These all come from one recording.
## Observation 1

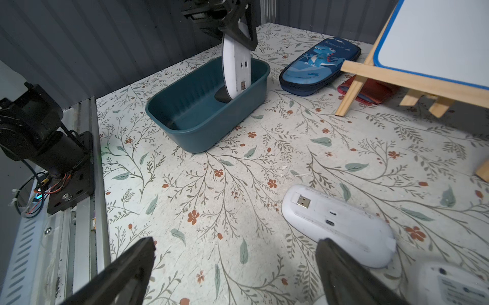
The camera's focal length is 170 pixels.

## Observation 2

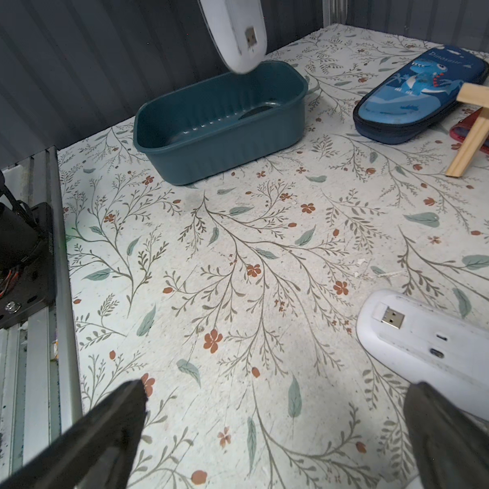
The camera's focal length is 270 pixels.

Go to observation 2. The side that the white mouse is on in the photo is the right.
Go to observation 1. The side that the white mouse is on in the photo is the right.
